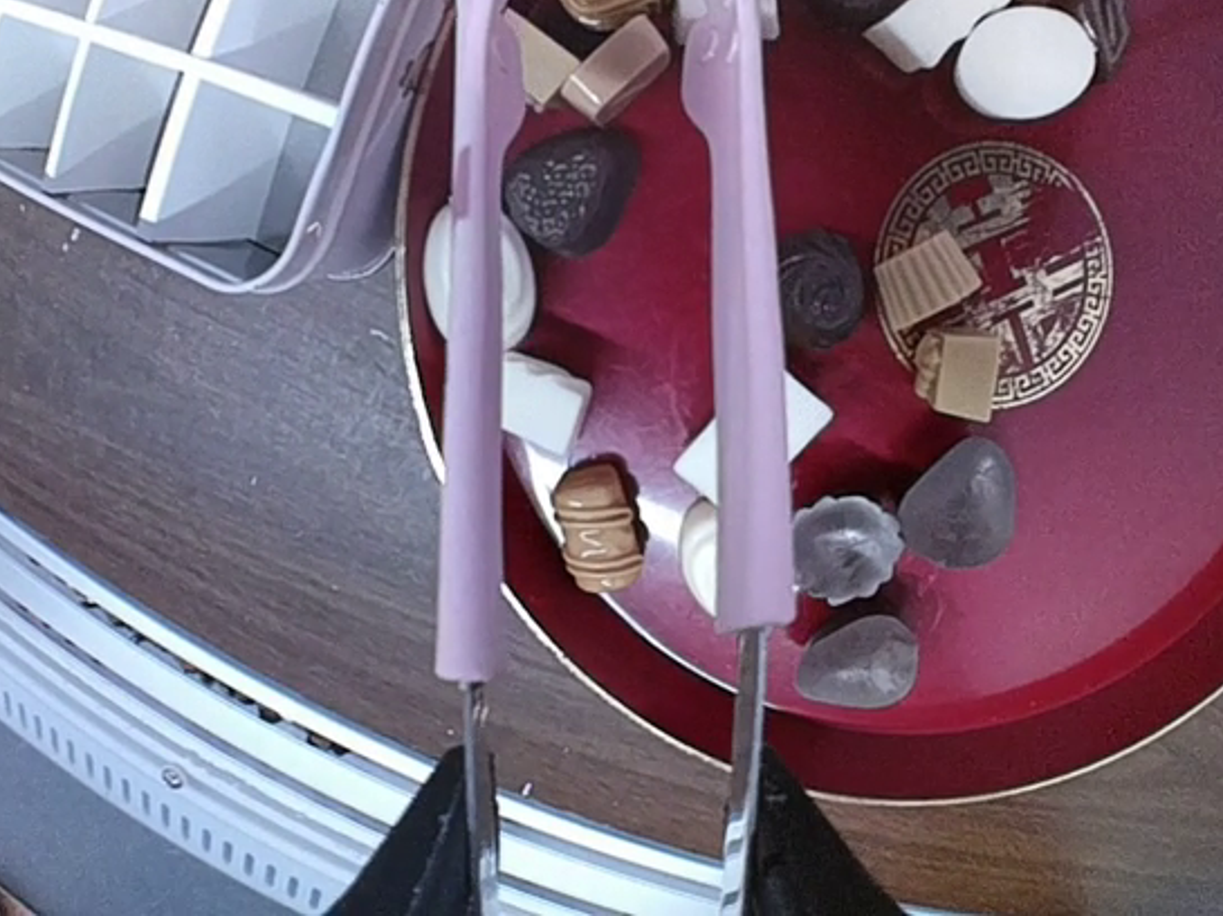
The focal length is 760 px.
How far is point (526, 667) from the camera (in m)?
0.22
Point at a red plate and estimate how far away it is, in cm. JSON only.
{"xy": [1150, 578], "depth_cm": 18.8}
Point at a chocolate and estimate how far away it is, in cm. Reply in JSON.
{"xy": [571, 187], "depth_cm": 17.4}
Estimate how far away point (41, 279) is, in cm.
22.3
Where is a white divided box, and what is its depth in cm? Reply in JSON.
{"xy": [146, 19], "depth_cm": 16.8}
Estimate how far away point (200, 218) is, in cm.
17.3
